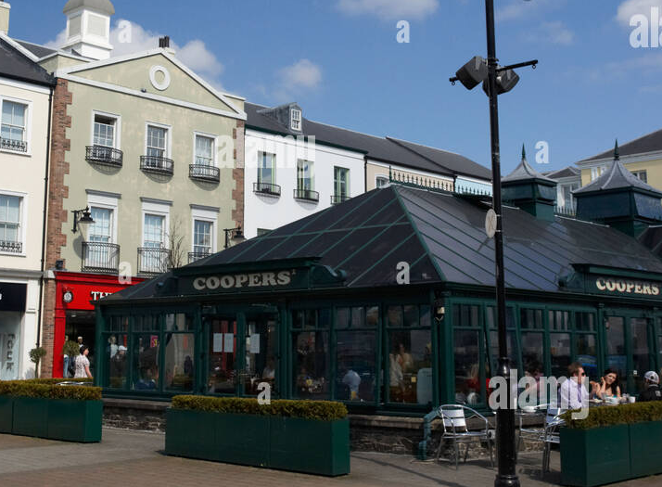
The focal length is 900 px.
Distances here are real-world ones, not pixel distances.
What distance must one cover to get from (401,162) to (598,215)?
1788 centimetres

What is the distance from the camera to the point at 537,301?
18563 millimetres

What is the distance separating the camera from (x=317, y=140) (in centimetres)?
4243

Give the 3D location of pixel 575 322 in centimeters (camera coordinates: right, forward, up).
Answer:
(513, 1957, -165)

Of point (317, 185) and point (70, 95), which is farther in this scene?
point (317, 185)

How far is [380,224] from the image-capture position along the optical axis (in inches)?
772

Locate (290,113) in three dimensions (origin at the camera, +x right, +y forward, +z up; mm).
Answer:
(-1924, 42553, 6176)

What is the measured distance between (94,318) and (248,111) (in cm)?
1421

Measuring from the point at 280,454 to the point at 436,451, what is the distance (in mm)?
2966

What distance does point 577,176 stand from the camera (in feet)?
203

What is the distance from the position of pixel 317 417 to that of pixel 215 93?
2677 cm

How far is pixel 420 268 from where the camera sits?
1679 cm

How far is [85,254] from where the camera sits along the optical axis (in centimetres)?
3330

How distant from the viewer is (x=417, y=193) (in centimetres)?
2177

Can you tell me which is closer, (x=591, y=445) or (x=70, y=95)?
(x=591, y=445)

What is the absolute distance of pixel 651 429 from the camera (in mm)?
14702

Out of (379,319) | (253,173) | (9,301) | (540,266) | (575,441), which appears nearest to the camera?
(575,441)

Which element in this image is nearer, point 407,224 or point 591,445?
point 591,445

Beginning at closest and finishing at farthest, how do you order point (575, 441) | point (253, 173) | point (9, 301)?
1. point (575, 441)
2. point (9, 301)
3. point (253, 173)

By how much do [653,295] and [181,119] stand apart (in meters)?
21.5

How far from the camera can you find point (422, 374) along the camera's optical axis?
16.5 meters

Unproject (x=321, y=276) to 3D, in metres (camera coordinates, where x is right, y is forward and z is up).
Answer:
(-0.20, 17.57, -0.64)

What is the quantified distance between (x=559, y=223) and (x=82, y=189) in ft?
57.0
